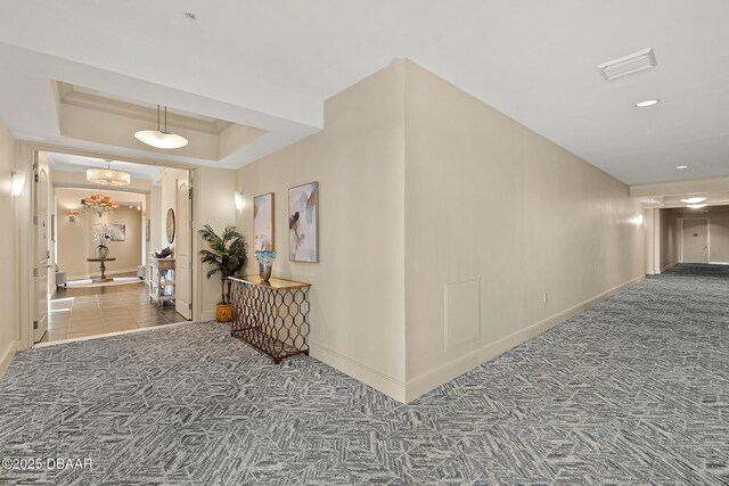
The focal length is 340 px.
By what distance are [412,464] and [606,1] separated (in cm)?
321

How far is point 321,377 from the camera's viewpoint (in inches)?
133

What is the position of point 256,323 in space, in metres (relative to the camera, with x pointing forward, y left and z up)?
(4.95, 1.55, -1.16)

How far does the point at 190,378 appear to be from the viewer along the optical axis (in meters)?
3.37

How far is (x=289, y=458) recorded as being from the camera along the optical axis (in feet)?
7.09

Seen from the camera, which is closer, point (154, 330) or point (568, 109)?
point (568, 109)

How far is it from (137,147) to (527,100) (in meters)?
4.99

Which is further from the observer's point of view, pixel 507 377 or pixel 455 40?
pixel 507 377

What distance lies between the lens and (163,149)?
16.2ft

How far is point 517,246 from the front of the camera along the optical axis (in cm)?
433

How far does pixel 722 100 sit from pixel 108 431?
260 inches

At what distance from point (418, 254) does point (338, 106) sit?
1.79m

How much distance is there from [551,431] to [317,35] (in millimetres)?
3371

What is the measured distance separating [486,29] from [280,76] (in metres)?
1.87

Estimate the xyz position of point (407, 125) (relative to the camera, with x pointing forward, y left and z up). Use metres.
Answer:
(2.92, -0.36, 0.99)

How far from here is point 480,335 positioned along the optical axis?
367cm

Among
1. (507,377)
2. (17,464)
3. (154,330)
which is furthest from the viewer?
(154,330)

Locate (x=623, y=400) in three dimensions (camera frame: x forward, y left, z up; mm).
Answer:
(2883, -2165, -1314)

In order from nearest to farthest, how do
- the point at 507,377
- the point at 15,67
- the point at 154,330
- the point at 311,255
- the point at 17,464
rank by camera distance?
the point at 17,464, the point at 15,67, the point at 507,377, the point at 311,255, the point at 154,330

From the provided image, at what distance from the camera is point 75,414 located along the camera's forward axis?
8.75 ft

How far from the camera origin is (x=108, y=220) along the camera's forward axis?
41.3ft

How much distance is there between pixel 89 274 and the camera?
11.8 m

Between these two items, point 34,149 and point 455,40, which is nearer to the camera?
point 455,40
